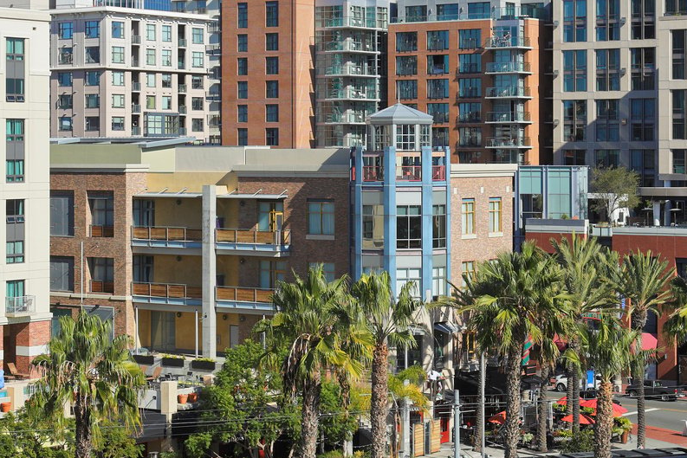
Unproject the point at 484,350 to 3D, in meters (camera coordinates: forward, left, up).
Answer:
(65.73, -5.61, -4.83)

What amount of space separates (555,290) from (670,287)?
6.78m

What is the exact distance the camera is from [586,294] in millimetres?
64533

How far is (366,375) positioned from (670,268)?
19.2m

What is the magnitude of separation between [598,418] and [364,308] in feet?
33.6

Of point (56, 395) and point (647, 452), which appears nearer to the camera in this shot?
point (56, 395)

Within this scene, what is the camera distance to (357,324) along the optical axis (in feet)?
191

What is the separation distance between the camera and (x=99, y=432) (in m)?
74.7

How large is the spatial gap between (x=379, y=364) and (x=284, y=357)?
3514 millimetres

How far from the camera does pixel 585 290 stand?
212 ft

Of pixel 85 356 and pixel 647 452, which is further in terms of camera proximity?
pixel 647 452

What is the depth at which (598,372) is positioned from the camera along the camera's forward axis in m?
60.1

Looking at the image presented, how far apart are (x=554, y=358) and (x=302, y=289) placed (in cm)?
1121

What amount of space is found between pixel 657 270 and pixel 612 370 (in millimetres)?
7179

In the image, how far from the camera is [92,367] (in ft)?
186

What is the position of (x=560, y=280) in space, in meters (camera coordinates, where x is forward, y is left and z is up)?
(64.09, -8.43, -2.01)

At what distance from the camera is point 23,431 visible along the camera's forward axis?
75381 mm

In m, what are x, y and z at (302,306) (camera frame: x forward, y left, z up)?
(57.60, 1.44, -2.74)

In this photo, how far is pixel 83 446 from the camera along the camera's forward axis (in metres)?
57.5

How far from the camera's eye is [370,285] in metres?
59.3
